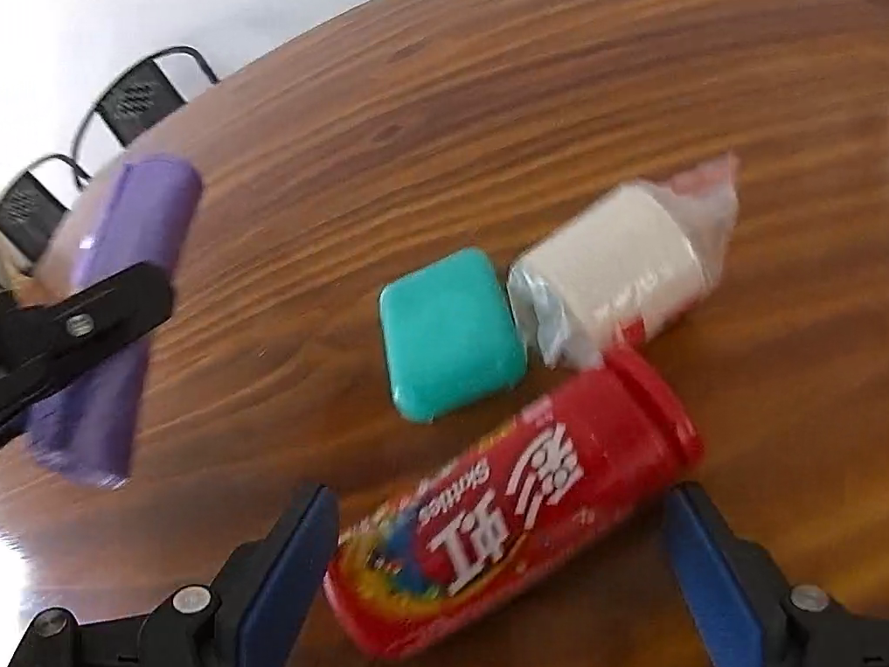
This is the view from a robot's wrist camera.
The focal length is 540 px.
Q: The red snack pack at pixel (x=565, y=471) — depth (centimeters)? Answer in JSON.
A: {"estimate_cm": 11.0}
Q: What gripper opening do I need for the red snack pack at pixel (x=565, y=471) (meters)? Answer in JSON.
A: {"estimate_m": 0.032}
